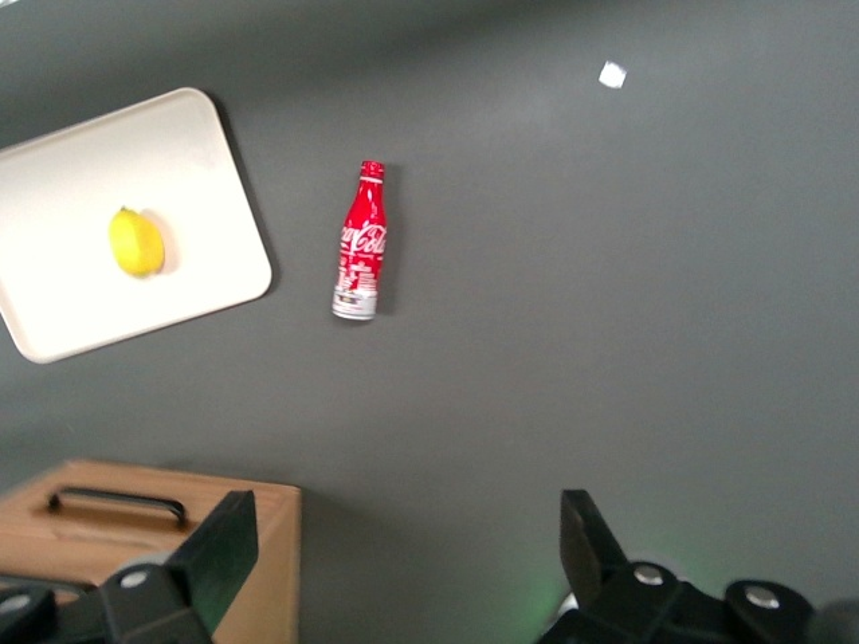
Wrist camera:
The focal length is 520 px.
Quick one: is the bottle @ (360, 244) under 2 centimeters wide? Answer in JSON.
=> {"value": false}
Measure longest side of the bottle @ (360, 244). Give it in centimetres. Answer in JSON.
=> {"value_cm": 18.8}
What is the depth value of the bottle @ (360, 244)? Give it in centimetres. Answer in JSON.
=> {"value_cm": 59.7}
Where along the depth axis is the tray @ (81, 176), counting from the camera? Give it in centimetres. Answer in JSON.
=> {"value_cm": 64.4}
